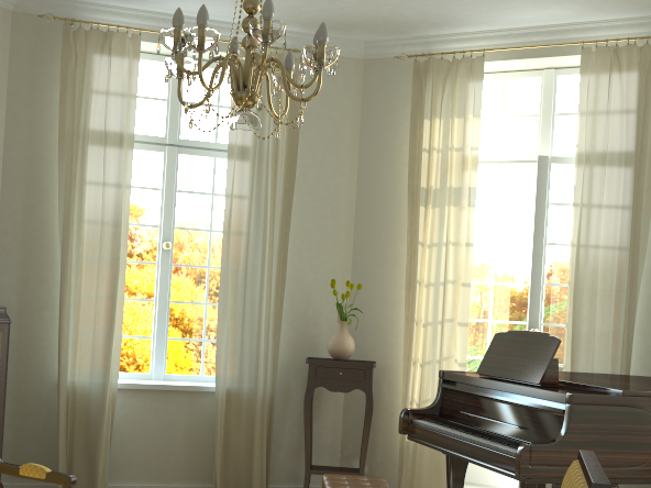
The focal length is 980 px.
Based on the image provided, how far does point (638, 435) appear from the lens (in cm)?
475

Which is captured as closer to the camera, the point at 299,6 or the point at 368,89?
the point at 299,6

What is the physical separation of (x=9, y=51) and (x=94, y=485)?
3.16m

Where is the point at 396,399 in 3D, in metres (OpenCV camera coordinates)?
(0.54, 1.20, 7.46)

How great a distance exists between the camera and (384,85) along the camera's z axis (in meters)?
7.74

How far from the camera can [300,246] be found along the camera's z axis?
7610mm

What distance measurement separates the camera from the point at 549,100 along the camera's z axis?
7429 mm

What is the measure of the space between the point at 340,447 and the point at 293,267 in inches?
58.1

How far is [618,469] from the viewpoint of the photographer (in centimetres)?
471

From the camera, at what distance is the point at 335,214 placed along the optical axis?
7.71 meters

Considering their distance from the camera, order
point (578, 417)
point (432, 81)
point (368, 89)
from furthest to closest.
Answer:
1. point (368, 89)
2. point (432, 81)
3. point (578, 417)

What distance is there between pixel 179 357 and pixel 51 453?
4.05ft

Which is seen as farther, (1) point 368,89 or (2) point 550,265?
(1) point 368,89

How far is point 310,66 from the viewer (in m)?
3.47

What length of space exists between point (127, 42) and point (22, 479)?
3.25 meters

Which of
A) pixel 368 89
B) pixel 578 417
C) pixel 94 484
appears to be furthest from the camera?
pixel 368 89

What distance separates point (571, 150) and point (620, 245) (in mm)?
1016

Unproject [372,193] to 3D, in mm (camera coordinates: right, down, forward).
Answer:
(365, -389, 7709)

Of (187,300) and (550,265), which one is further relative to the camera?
(187,300)

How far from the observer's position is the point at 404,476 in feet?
23.4

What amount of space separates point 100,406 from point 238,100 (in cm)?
382

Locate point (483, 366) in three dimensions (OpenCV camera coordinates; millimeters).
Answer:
(920, 717, 5694)

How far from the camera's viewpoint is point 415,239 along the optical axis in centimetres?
736
